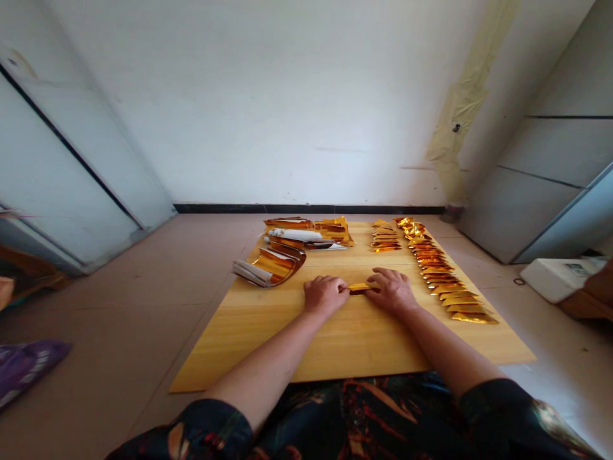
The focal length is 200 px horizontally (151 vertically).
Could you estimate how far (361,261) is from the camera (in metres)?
0.561

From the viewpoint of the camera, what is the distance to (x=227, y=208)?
197.0 centimetres

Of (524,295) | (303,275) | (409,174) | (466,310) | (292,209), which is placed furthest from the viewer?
(292,209)

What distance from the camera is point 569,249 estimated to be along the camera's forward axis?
100.5 cm

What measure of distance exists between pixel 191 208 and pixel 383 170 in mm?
1725

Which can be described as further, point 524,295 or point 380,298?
point 524,295

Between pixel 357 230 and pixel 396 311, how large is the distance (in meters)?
0.413

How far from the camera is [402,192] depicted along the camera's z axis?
172.7 cm

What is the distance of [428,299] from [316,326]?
26.3 centimetres

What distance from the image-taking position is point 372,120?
1.378 metres

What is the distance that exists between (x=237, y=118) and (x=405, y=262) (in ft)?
5.321

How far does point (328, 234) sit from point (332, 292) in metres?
0.313

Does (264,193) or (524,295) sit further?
(264,193)

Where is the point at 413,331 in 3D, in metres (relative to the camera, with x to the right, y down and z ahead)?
(0.186, 0.240, 0.327)

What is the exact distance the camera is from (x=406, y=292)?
1.260 feet

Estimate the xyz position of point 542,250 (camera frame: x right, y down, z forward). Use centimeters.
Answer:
(152.6, 18.1, 99.6)

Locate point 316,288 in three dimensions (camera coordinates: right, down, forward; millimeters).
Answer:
(22, 160, 427)

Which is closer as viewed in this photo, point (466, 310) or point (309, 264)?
point (466, 310)

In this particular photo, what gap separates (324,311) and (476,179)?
1798 millimetres

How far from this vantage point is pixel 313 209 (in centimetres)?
189.7

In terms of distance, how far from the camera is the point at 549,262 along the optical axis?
852 mm

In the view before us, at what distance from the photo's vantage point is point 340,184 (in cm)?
168.9

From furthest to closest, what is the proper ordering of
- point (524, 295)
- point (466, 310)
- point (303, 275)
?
point (524, 295) > point (303, 275) > point (466, 310)
